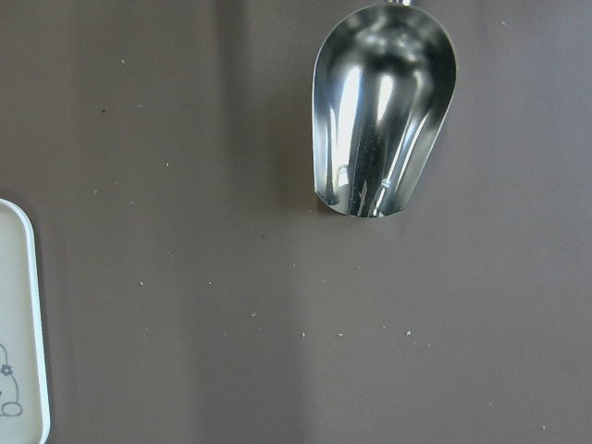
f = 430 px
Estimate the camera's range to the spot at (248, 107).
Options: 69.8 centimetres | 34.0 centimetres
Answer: 34.0 centimetres
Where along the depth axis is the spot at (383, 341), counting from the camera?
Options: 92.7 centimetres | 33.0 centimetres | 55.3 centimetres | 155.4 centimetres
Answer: 33.0 centimetres
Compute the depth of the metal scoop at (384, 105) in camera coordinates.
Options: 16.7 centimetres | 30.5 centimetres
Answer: 30.5 centimetres
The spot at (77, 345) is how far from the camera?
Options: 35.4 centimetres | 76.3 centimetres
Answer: 35.4 centimetres
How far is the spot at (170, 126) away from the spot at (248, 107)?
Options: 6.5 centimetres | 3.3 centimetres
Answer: 6.5 centimetres
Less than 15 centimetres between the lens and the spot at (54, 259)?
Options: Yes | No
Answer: No
